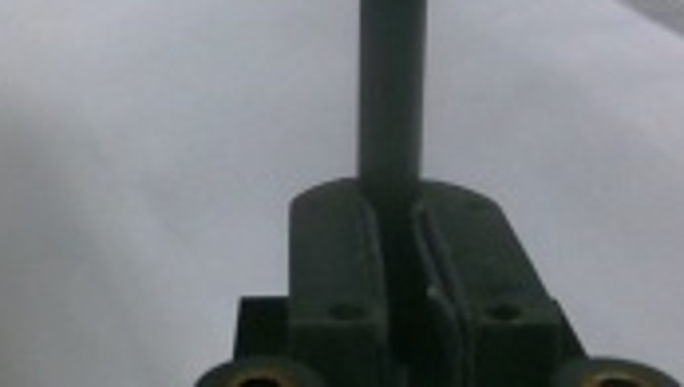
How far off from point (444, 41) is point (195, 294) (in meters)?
0.144

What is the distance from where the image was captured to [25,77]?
33.7 cm

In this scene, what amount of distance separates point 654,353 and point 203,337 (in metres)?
0.111

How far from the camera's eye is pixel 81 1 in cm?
38.4

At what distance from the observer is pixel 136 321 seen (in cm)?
22.9

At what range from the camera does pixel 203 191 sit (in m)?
0.269

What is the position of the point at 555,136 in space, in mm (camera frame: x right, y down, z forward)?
(66, -18, 271)

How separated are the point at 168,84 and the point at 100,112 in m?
0.027

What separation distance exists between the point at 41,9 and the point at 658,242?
285mm

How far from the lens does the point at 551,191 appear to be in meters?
0.251

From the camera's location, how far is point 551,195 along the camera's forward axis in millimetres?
250

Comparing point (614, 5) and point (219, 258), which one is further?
point (614, 5)

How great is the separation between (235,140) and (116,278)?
0.223 ft

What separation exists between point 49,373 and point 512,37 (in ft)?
0.656

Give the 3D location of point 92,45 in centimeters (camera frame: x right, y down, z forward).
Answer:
(-10.3, -6.1, 35.2)

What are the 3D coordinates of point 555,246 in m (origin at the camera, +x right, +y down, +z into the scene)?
(0.057, 0.014, 0.234)

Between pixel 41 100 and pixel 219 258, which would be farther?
pixel 41 100

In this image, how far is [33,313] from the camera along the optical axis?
235 mm

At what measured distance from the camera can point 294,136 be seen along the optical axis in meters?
0.287

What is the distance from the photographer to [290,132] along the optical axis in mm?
288
